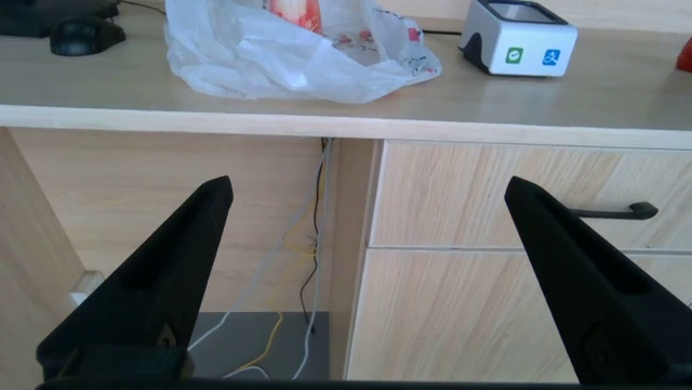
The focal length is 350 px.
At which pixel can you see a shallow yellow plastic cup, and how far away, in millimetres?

Not visible.

Point to the scanner, then give the depth in millimetres.

(519, 39), 403 millimetres

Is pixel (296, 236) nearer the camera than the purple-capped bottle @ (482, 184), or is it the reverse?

Not in the image.

which is deeper pixel (536, 209) or the drawer fronts @ (488, 217)

drawer fronts @ (488, 217)

If I'm looking through this camera, how far away is the bag @ (292, 60) (millimetres)? Just the number.

254

